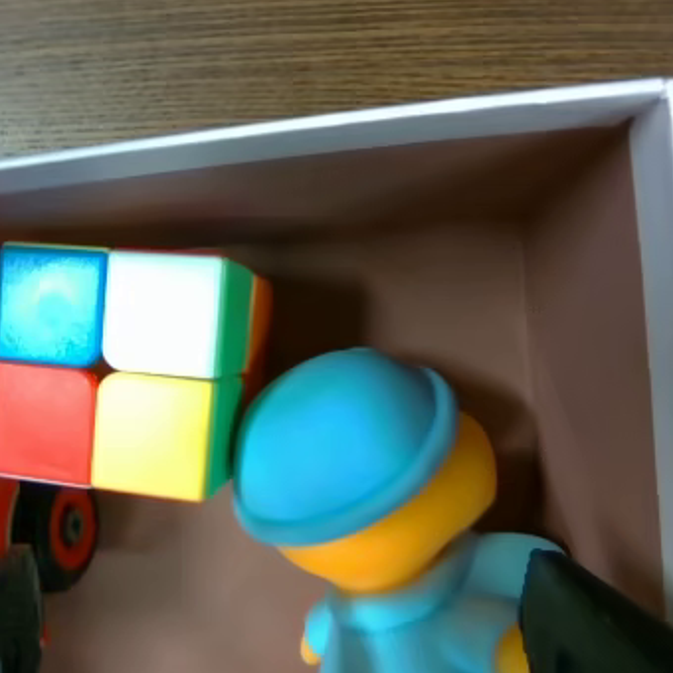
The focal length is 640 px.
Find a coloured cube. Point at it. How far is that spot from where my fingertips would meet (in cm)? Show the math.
Where the fingertips would meet: pixel (285, 578), depth: about 9.5 cm
Coloured cube: pixel (167, 414), depth: about 12.7 cm
Forward = object depth - fingertip depth = 12.7 - 9.5 = 3.2 cm
Right of the fingertips: about -2.3 cm
Down from the fingertips: about -2.1 cm
Straight-line distance = sqrt(forward^2 + right^2 + down^2) = sqrt(3.2^2 + (-2.3)^2 + (-2.1)^2) = 4.5 cm
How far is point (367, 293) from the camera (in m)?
0.17
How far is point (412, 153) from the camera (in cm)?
9.5
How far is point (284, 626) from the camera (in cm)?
17.6
